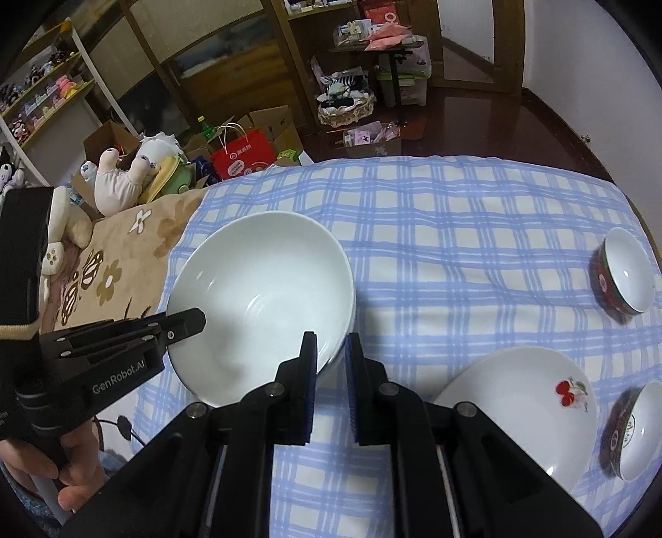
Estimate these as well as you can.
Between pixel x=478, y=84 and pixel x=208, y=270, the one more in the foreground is pixel x=208, y=270.
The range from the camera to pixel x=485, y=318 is 21 centimeters.
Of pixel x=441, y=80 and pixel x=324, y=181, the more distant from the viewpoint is pixel x=441, y=80.
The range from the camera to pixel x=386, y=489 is 17 centimeters.
